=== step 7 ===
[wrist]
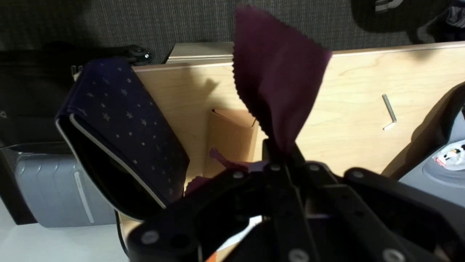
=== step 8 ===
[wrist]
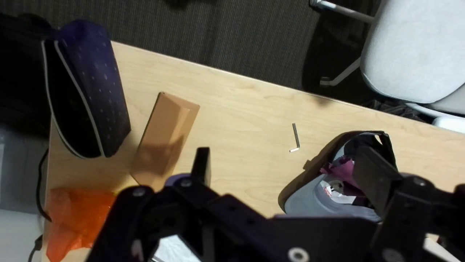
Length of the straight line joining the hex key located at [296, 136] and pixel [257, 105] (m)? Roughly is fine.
0.11 m
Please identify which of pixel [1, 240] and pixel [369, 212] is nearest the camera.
Pixel [369, 212]
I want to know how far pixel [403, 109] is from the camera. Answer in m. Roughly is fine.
1.22 m
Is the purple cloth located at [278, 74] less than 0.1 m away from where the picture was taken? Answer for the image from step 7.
No
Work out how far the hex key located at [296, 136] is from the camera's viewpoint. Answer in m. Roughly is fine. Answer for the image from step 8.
0.54 m
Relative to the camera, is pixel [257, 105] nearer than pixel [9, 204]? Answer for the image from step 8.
Yes
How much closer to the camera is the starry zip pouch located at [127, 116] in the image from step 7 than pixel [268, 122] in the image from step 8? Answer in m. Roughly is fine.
0.23 m
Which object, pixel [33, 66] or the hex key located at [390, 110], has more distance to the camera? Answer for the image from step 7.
Pixel [33, 66]
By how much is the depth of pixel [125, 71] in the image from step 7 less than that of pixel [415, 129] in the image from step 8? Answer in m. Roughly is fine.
0.27 m
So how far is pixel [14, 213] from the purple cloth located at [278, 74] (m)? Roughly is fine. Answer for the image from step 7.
1.46 m
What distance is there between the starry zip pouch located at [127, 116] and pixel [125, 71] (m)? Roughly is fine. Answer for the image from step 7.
0.06 m
